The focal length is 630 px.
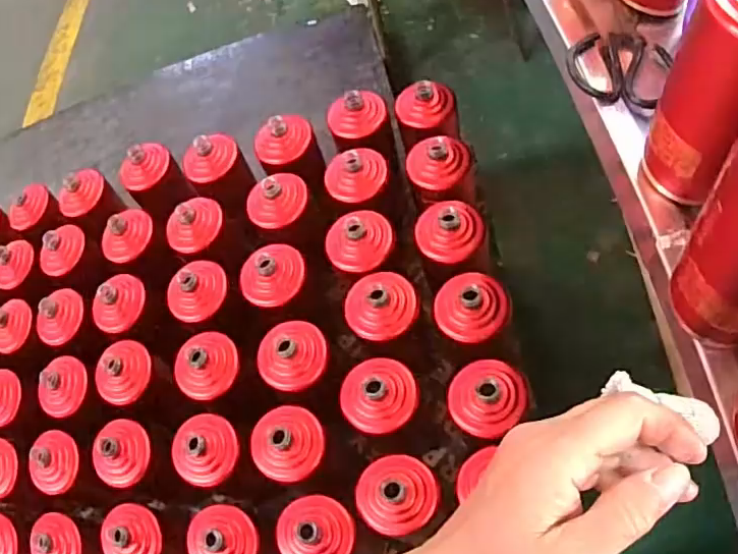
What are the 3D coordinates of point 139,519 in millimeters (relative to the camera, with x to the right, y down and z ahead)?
(-247, 257, 598)

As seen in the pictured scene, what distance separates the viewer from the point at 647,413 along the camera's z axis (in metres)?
0.221

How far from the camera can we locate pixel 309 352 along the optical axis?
65.9 centimetres

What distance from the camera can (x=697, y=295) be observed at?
35.7cm

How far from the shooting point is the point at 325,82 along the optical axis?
4.505ft

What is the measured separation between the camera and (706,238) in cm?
32.2

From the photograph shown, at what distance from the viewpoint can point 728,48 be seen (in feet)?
1.064

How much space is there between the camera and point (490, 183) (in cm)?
127.9

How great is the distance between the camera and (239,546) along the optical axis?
582mm

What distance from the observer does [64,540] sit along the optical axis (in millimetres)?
598
